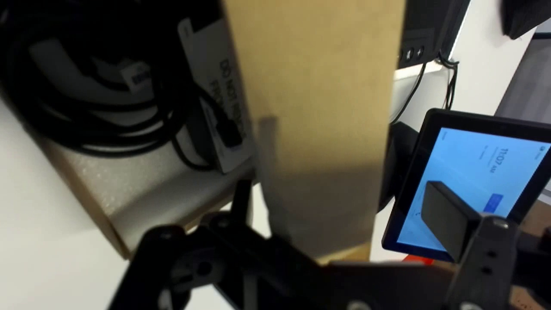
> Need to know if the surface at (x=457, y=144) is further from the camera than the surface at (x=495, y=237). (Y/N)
Y.
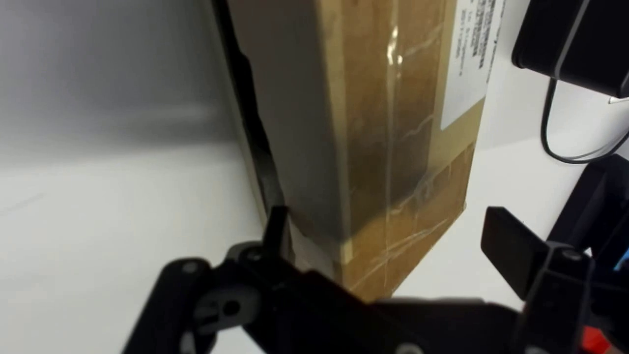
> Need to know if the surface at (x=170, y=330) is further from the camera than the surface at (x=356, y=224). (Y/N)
N.
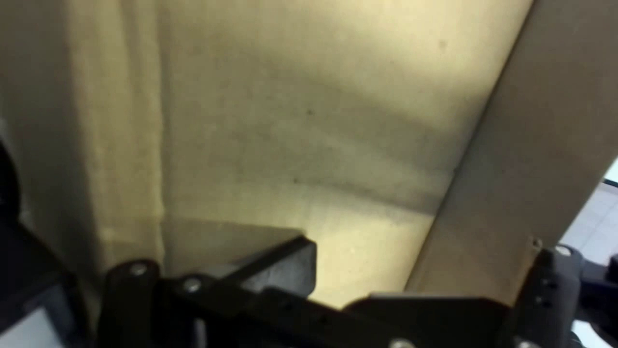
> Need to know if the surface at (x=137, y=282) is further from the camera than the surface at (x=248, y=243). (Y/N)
N.
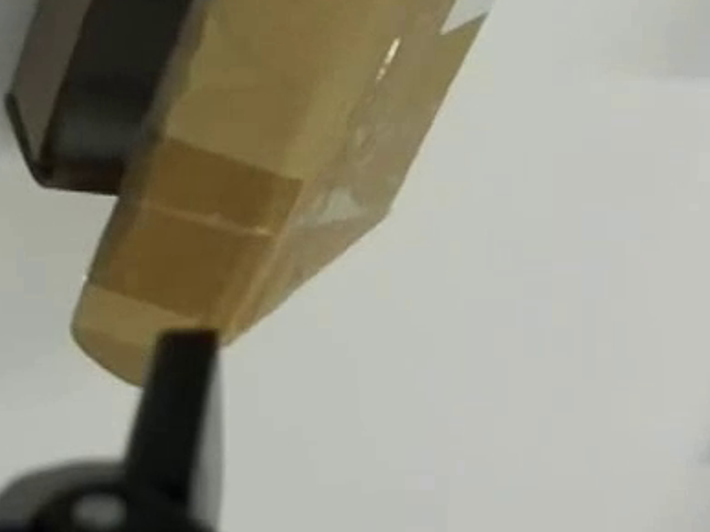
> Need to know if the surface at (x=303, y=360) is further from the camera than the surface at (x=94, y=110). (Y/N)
Y.
